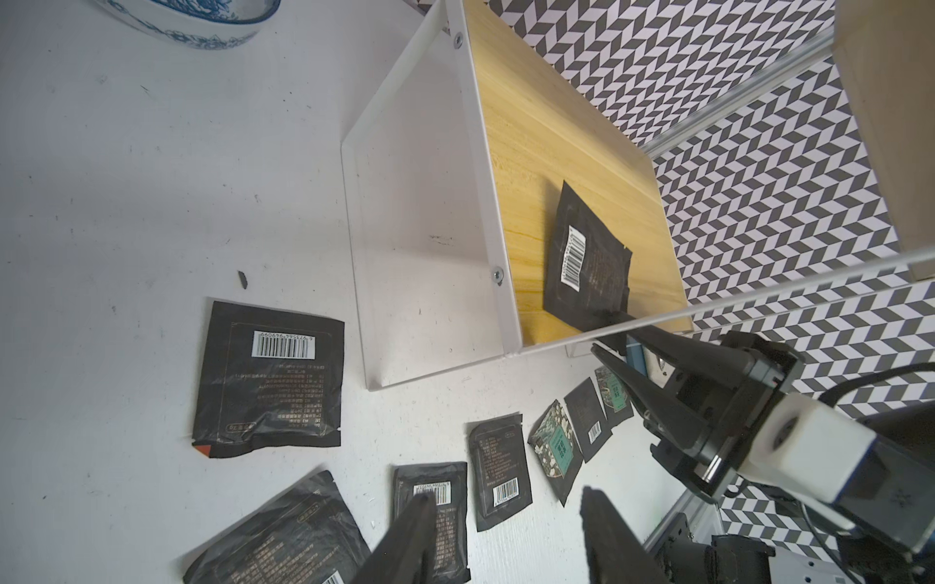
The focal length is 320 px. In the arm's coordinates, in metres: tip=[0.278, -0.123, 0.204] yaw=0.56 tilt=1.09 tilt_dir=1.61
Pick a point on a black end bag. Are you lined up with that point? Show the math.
Black end bag: at (274, 354)
Where the gripper would land, going straight down: (297, 473)
Gap right in the picture ≈ -0.031 m
Gap up in the picture ≈ 0.071 m
Picture right, in the arm's axes = (cos(yaw), sin(yaw)) = (cos(0.56), sin(0.56)) = (0.847, 0.531)
Picture up, in the arm's axes = (-sin(yaw), cos(yaw)) = (-0.531, 0.847)
Move = gap right × picture right + gap up × picture up = -0.031 × (0.847, 0.531) + 0.071 × (-0.531, 0.847) = (-0.064, 0.044) m
Target = tip + move = (0.278, -0.123) + (-0.064, 0.044) = (0.214, -0.079) m
Distance to move = √((-0.064)² + 0.044²) = 0.078 m
Lined up (within 0.02 m)? 0.078 ≥ 0.02, so no
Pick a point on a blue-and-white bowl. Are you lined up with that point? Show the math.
Blue-and-white bowl: at (196, 23)
Where the gripper would land, going straight down: (297, 473)
Gap right in the picture ≈ -0.120 m
Gap up in the picture ≈ 0.230 m
Picture right, in the arm's axes = (cos(yaw), sin(yaw)) = (cos(0.56), sin(0.56)) = (0.847, 0.531)
Picture up, in the arm's axes = (-sin(yaw), cos(yaw)) = (-0.531, 0.847)
Move = gap right × picture right + gap up × picture up = -0.120 × (0.847, 0.531) + 0.230 × (-0.531, 0.847) = (-0.224, 0.131) m
Target = tip + move = (0.278, -0.123) + (-0.224, 0.131) = (0.054, 0.008) m
Distance to move = √((-0.224)² + 0.131²) = 0.259 m
Lined up (within 0.02 m)? 0.259 ≥ 0.02, so no
